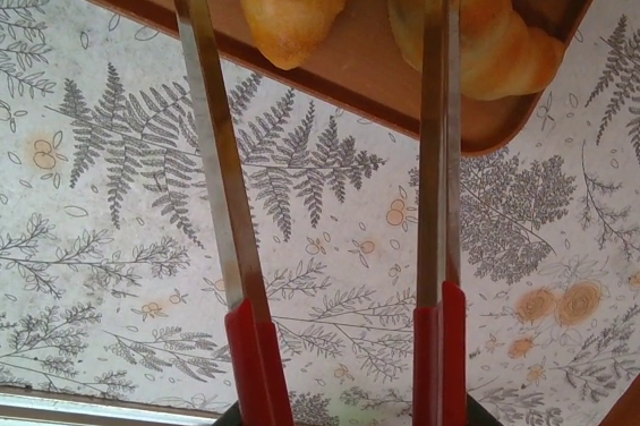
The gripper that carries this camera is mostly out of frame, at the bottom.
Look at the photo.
<question>how much further does the gripper need to advance to be level with the rounded brown tray at pixel column 376, row 83
Answer in cm. Format: JSON</question>
<answer>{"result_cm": 16.7}</answer>
<question>What's the planar correction from the current tool axis to the rounded brown tray at pixel column 376, row 83? Answer in cm. Format: JSON Count right and up as positive.</question>
<answer>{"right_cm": 1.4, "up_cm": 5.2}</answer>
